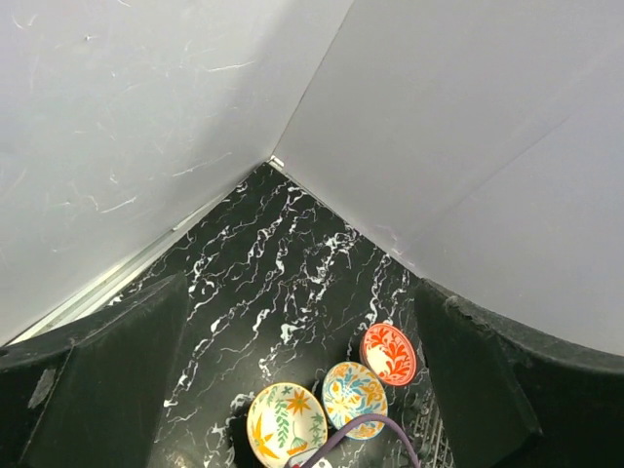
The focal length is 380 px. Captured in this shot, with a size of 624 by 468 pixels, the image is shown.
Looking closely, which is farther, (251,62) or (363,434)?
(363,434)

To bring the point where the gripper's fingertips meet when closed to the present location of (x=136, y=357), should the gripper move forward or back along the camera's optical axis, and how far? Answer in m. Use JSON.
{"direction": "back", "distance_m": 0.044}

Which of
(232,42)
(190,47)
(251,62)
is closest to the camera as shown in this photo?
(190,47)

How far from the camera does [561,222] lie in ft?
2.45

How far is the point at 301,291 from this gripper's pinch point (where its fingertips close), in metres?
0.61

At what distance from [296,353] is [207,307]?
0.17 meters

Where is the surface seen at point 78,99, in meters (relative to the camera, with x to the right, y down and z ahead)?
(-0.200, -0.121, 0.333)

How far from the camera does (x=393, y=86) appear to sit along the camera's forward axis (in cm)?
74.2

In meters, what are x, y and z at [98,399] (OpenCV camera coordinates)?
(-0.047, 0.037, 0.087)

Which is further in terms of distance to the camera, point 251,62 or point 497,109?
point 497,109

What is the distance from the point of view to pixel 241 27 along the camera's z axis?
464mm

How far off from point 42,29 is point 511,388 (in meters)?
0.34

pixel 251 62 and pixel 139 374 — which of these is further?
pixel 251 62

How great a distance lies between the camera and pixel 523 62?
0.64 m

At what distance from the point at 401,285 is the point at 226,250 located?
41.6 centimetres

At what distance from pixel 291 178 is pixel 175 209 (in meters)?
0.35

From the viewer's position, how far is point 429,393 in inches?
29.53

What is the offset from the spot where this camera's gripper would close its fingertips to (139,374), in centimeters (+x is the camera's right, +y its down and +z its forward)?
(-4.5, 2.0, -4.2)

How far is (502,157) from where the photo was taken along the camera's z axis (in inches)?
28.67

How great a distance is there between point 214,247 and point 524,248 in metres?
0.64

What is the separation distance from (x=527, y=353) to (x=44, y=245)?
50.2 cm

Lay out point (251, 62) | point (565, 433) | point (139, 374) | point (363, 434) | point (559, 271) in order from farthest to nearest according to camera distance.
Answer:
point (559, 271) > point (363, 434) > point (251, 62) > point (139, 374) > point (565, 433)

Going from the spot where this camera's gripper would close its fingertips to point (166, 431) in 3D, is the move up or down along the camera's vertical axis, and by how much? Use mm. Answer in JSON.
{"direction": "down", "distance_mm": 247}

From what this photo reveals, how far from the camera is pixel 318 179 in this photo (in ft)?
3.05

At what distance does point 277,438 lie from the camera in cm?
56.5

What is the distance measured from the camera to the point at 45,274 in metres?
0.48

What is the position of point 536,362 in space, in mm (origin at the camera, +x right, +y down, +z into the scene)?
(42, 23, 69)
